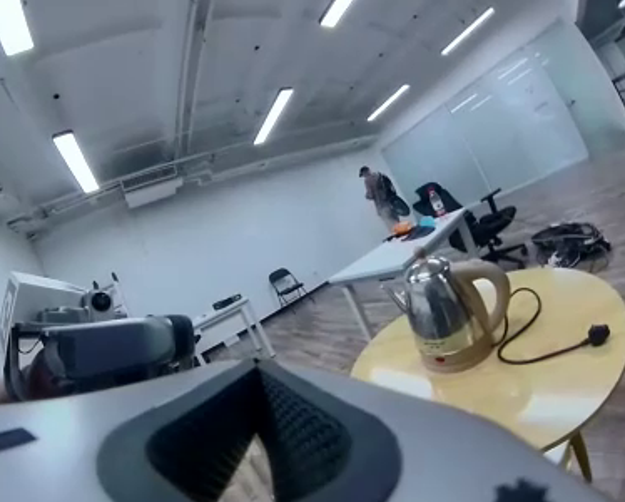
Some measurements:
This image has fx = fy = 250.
The point at (159, 111) or the point at (162, 44): which one is nearer the camera?
A: the point at (159, 111)
B: the point at (162, 44)
B
In this picture, how far from the camera is the point at (159, 89)?
A: 4.1 feet
B: 14.4 feet
C: 7.7 feet
C
Find out if the point at (490, 235) is farther than 13 feet from the camera
A: No
B: Yes
A
What is the direct line distance between the point at (159, 111) and the point at (216, 281)?
A: 4.5 feet
B: 9.5 feet
B
Depth reading at the point at (335, 104)?
A: 9.5 feet
B: 18.7 feet
B
I'm trying to figure out how much farther back the point at (335, 99) is than the point at (216, 281). Any idea?
A: 4.1 feet
B: 9.9 feet
C: 6.4 feet
D: 2.6 feet
A
